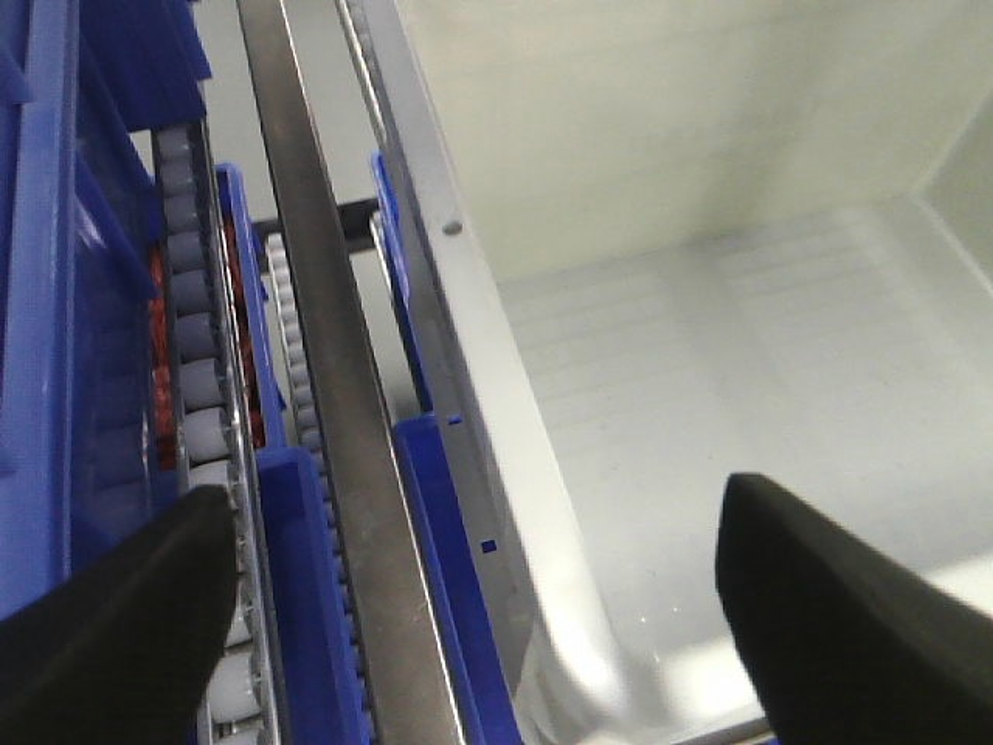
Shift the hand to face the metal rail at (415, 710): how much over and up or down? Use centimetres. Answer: 2.6 centimeters left and 20.9 centimeters down
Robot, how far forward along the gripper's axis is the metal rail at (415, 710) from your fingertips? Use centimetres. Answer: 15.8 centimeters
